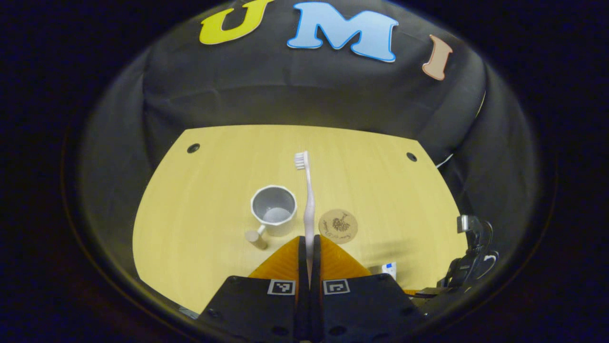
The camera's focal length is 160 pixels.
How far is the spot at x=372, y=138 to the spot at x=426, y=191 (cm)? 36.0 cm
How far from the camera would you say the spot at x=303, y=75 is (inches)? 17.6 in
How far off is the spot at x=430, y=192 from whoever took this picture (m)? 0.449 m
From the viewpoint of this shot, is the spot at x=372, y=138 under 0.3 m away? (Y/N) N
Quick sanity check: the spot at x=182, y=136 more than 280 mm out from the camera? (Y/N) Y
